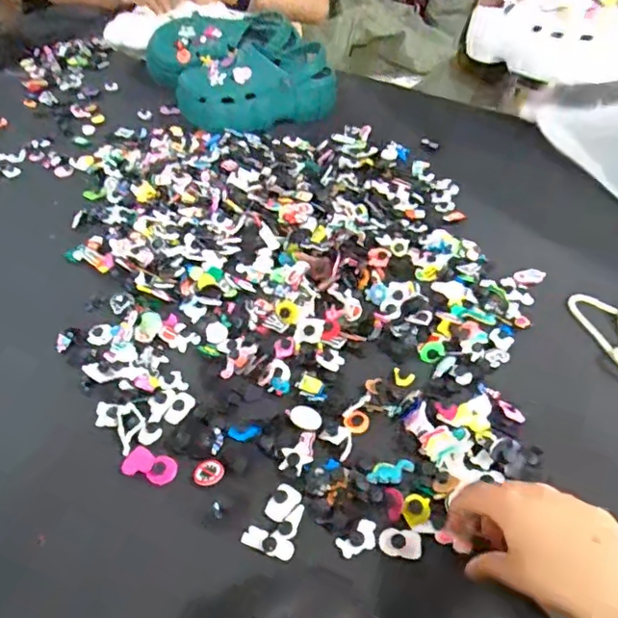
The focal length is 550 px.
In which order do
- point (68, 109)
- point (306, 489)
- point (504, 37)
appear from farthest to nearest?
point (68, 109), point (504, 37), point (306, 489)

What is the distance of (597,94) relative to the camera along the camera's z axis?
638 mm

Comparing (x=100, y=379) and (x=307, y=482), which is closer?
(x=307, y=482)

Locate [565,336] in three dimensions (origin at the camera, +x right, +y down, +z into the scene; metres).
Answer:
(0.268, 0.029, 0.572)

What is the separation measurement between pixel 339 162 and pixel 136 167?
295mm

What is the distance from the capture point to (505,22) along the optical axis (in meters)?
0.775

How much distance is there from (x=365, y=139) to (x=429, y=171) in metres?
0.136

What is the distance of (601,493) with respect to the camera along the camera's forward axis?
45.9 cm

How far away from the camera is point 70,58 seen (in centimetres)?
112.3

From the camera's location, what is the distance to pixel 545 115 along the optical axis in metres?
0.676

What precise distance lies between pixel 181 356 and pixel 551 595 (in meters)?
0.387

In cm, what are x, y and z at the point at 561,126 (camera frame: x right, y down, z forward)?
(30.9, -22.3, 66.9)

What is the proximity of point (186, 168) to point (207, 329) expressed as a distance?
0.287 metres

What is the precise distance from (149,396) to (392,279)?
29.3cm

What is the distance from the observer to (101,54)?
114.2cm

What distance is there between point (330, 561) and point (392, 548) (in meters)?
0.048

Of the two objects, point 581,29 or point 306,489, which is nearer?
point 306,489

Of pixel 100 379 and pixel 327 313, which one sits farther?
pixel 327 313

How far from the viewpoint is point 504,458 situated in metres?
0.459

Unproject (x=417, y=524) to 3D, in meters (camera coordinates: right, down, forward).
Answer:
(0.085, 0.170, 0.432)

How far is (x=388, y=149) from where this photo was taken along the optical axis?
0.840 meters

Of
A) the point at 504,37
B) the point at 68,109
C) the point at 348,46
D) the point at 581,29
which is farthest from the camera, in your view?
the point at 348,46

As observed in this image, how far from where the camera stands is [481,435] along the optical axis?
480 mm
